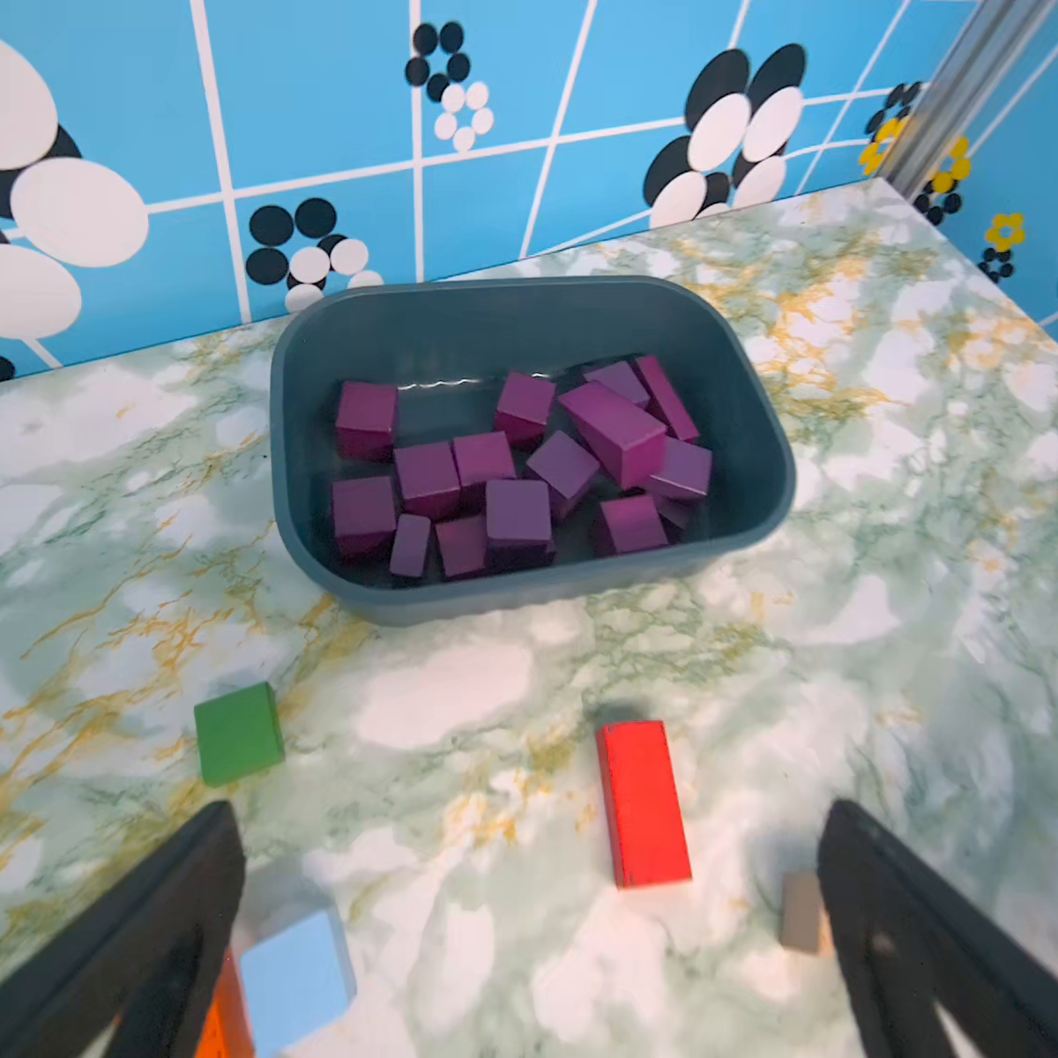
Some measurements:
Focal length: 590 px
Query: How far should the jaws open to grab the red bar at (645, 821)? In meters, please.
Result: around 0.031 meters
